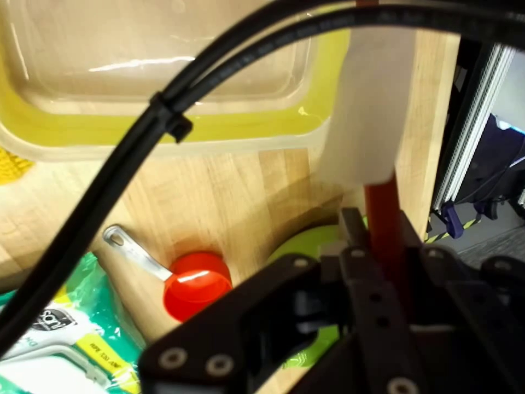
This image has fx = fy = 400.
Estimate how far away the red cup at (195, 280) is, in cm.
40.5
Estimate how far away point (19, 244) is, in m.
0.354
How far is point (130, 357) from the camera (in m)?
0.435
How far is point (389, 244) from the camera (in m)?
0.136
